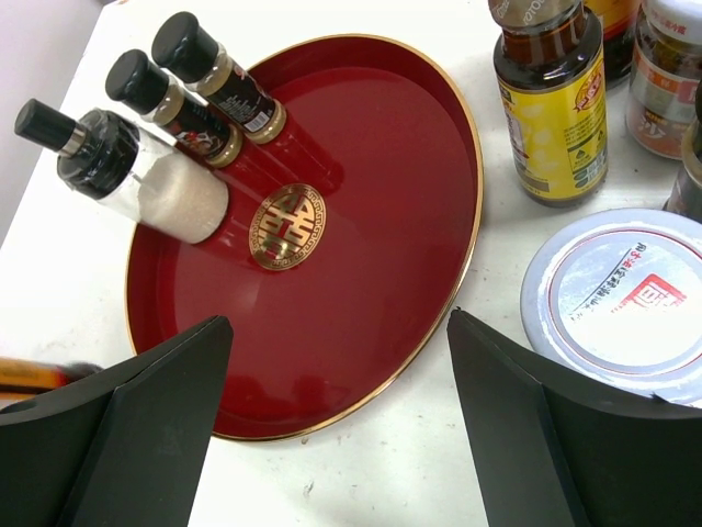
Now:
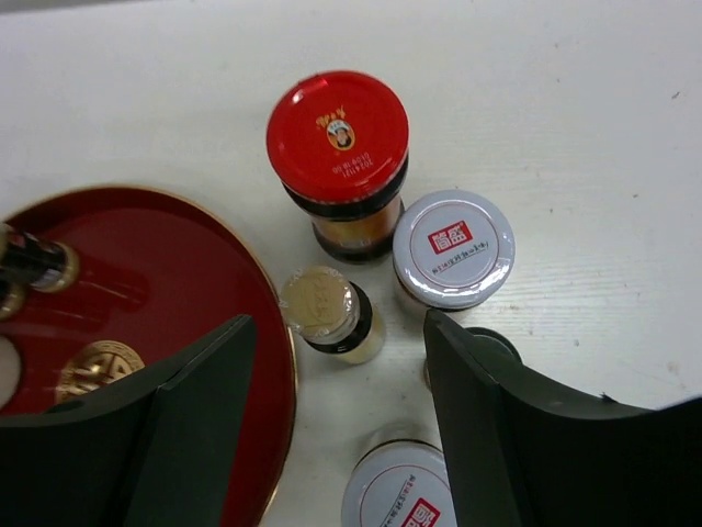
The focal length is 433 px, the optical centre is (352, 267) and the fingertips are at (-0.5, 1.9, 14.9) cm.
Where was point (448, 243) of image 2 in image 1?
out of view
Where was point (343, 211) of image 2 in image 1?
out of view
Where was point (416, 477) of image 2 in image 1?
[647, 246]
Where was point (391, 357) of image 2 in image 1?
[612, 206]
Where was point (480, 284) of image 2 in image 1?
out of view
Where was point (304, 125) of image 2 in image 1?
out of view
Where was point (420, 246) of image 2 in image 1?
out of view
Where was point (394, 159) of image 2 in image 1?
out of view
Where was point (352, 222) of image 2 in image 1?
out of view
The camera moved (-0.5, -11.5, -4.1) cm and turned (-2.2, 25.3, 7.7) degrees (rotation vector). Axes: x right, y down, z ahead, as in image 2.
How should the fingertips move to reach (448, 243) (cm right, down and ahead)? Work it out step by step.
Match in image 1: out of view, so can't triangulate
Estimated depth ≈ 22.0 cm
Right of the camera = (x - centre x) * depth / focal length = (448 - 352) * 22.0 / 433 = 4.9 cm
Down from the camera = (y - centre y) * depth / focal length = (243 - 267) * 22.0 / 433 = -1.2 cm
Offset = (right, down, depth) - fingertips = (4.9, -1.2, 22.0) - (-0.5, 1.9, 14.9) = (5.4, -3.1, 7.1) cm
Between the fingers? no
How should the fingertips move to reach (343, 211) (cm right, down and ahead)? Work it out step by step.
Match in image 1: out of view, so can't triangulate
Estimated depth ≈ 20.5 cm
Right of the camera = (x - centre x) * depth / focal length = (343 - 352) * 20.5 / 433 = -0.4 cm
Down from the camera = (y - centre y) * depth / focal length = (211 - 267) * 20.5 / 433 = -2.7 cm
Offset = (right, down, depth) - fingertips = (-0.4, -2.7, 20.5) - (-0.5, 1.9, 14.9) = (0.1, -4.6, 5.6) cm
Between the fingers? no
